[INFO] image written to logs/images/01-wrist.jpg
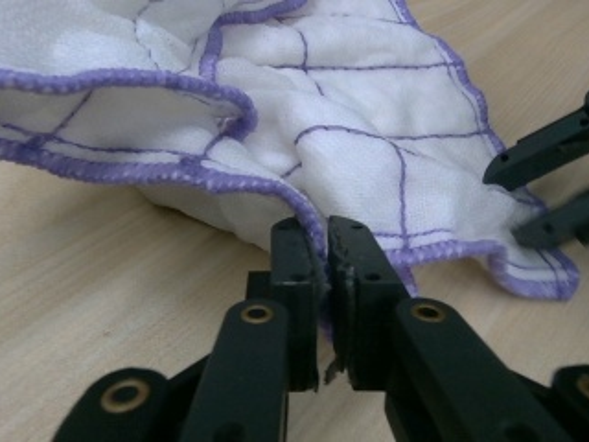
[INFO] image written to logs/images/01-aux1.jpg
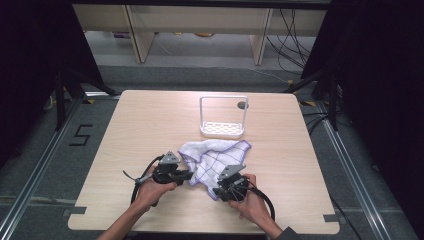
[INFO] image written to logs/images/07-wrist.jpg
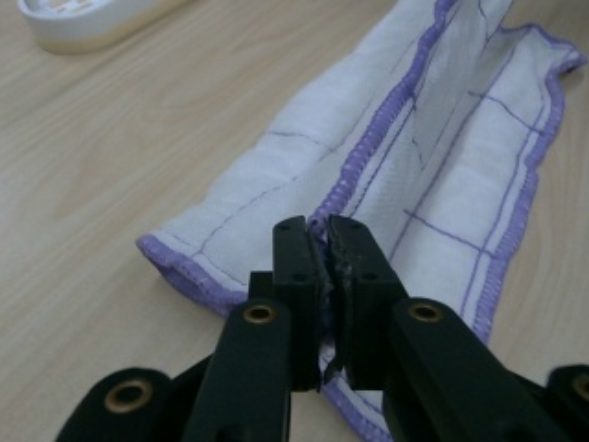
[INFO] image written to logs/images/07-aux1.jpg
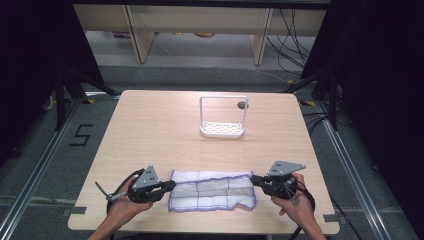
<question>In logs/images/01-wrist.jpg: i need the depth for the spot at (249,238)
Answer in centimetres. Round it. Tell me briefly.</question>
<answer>13 cm or so.</answer>
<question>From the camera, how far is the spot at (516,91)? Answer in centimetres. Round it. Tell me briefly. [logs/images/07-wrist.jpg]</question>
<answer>24 cm or so.</answer>
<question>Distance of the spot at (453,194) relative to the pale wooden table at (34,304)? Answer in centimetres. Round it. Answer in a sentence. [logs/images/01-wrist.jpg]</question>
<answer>That's roughly 12 cm.</answer>
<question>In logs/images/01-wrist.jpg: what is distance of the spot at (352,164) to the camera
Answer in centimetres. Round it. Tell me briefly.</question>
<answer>11 cm, roughly.</answer>
